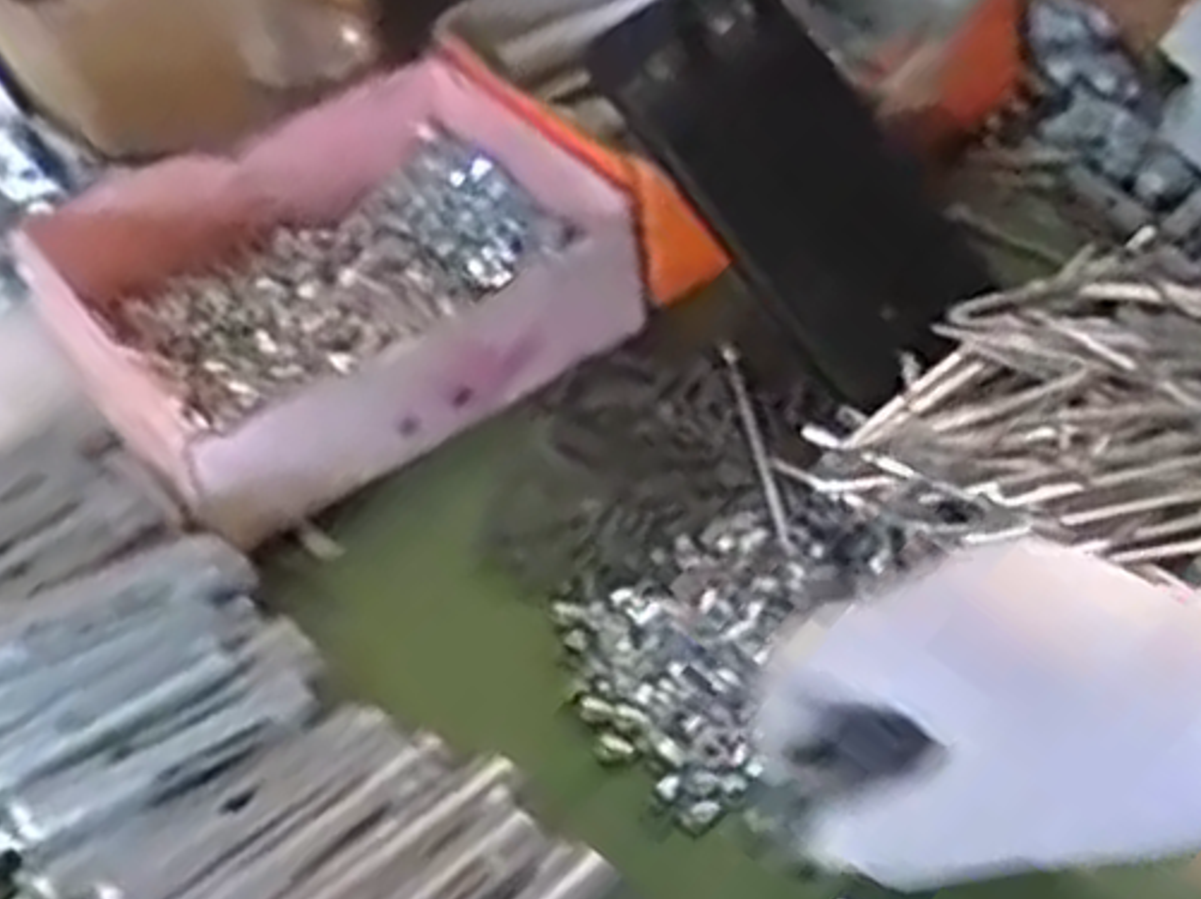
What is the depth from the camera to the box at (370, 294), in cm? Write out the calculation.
Opposite edges: (131, 450), (651, 165)
Actual size parallel to the image plane ≈ 21.1 cm
Apparent size = sqrt((651 - 131)^2 + (450 - 165)^2) = 593 px
Focal length ≈ 1680 px
Depth = focal length * actual size / apparent size = 1680 * 21.1 / 593 = 59.8 cm
